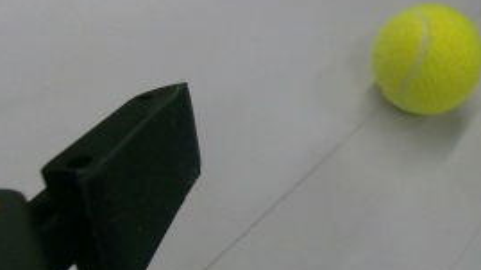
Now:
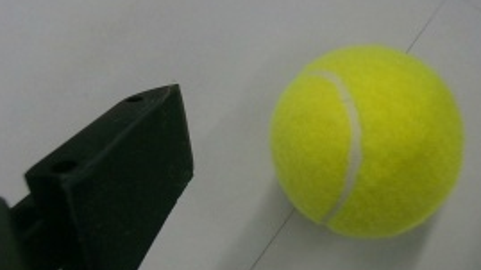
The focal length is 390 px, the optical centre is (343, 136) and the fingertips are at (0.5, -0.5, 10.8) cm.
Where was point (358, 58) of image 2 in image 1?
[428, 7]
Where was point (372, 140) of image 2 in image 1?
[435, 41]
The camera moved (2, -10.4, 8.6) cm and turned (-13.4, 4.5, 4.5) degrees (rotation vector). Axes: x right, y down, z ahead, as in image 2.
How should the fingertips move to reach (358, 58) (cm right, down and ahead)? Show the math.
In image 1: (428, 7)
Lens distortion: small
With the camera's turn undone = (428, 7) rotated by (13.4, -4.5, -4.5) degrees = (389, -108)
Parallax in y = -108 − 58 = -166 px
Pixels from centre = -108 − 136 = -244 px
Depth = (focal length × move down − pixels from centre × move ahead) / parallax = (390 × (-10.4) − (-244) × 8.6) / (-166) = (-4056 − (-2098.4)) / (-166) = -1957.6 / (-166) = 11.8 cm
Right of the camera = (x − centre x) × depth / focal length = (358 − 343) × 11.8 / 390 = 0.5 cm
Down from the camera = (y − centre y) × depth / focal length = (58 − 136) × 11.8 / 390 = -2.4 cm
Offset = (right, down, depth) − fingertips = (0.5, -2.4, 11.8) − (0.5, -0.5, 10.8) = (0.0, -1.9, 1.0) cm
Between the fingers? no
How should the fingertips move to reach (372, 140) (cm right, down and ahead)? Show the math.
In image 1: (435, 41)
Lens distortion: small
With the camera's turn undone = (435, 41) rotated by (13.4, -4.5, -4.5) degrees = (398, -68)
Parallax in y = -68 − 140 = -208 px
Pixels from centre = -68 − 136 = -204 px
Depth = (focal length × move down − pixels from centre × move ahead) / parallax = (390 × (-10.4) − (-204) × 8.6) / (-208) = (-4056 − (-1754.4)) / (-208) = -2301.6 / (-208) = 11.1 cm
Right of the camera = (x − centre x) × depth / focal length = (372 − 343) × 11.1 / 390 = 0.8 cm
Down from the camera = (y − centre y) × depth / focal length = (140 − 136) × 11.1 / 390 = 0.1 cm
Offset = (right, down, depth) − fingertips = (0.8, 0.1, 11.1) − (0.5, -0.5, 10.8) = (0.3, 0.6, 0.3) cm
Between the fingers? yes
